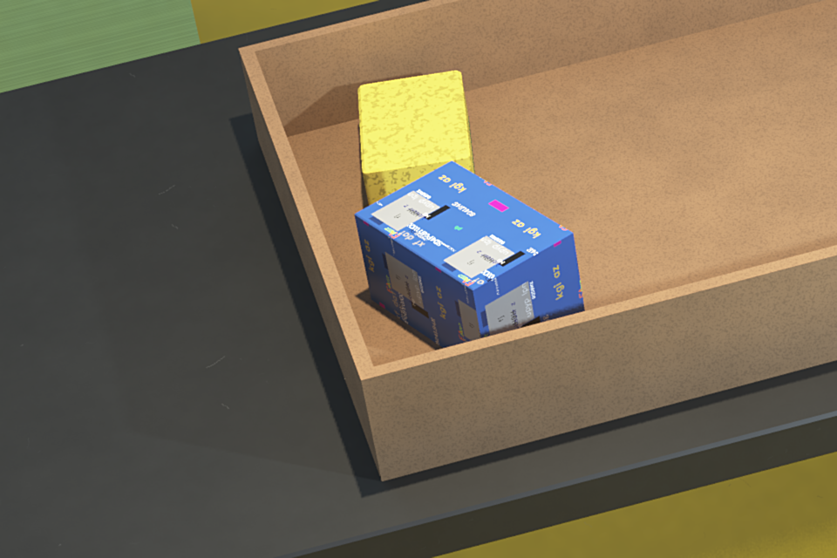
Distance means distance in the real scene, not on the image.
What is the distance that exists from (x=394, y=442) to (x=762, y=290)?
23.1cm

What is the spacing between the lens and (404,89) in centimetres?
204.3

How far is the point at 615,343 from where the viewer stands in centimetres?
175.8

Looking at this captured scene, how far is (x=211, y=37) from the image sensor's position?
12.135 feet

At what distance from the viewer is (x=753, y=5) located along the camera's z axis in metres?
2.120

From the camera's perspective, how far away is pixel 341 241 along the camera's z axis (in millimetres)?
1978

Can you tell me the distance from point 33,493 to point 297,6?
6.461 feet

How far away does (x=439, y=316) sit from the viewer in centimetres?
184.8

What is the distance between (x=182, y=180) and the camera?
207.3cm

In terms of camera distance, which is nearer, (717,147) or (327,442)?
(327,442)

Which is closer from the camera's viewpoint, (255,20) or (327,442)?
(327,442)

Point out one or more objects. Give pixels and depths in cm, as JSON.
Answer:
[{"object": "box", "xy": [466, 258], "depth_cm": 182.2}]

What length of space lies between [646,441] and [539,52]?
42.1 cm

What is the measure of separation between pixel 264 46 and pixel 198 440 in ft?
1.111

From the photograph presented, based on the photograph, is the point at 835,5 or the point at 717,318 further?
the point at 835,5

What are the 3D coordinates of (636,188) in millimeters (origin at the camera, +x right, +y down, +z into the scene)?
(142, -59, 1975)

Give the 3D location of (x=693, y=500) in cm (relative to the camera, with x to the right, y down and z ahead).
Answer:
(25.9, 20.8, 285.3)

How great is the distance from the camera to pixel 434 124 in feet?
6.566
